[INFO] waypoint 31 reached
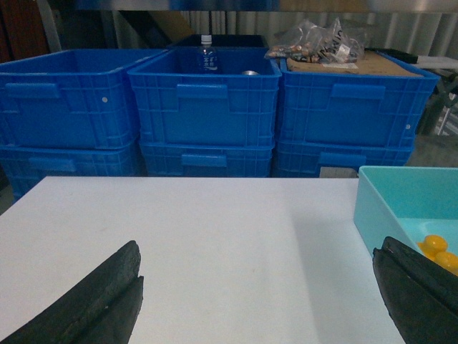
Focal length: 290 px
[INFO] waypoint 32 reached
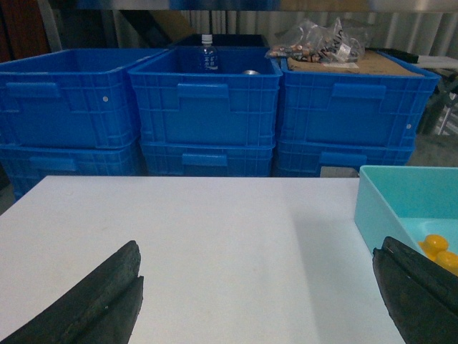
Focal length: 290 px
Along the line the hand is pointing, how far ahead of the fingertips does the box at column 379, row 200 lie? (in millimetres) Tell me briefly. 249 mm or so.
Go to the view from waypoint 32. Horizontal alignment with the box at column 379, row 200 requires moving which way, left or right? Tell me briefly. right
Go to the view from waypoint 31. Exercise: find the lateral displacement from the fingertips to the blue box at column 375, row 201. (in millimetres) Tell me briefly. 188 mm to the right.
